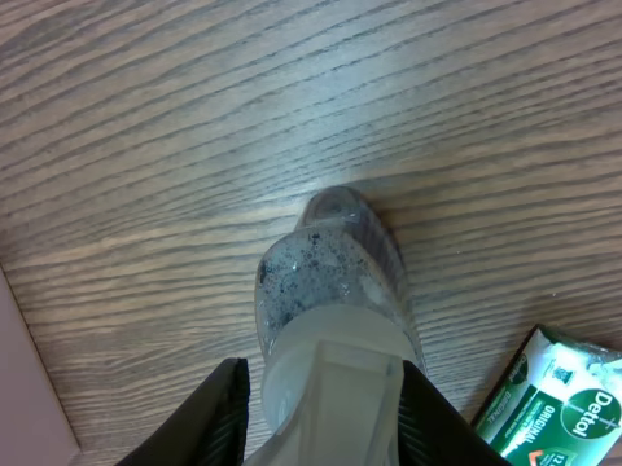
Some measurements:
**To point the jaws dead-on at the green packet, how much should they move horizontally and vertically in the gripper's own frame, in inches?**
Right: 4.9 inches and down: 3.3 inches

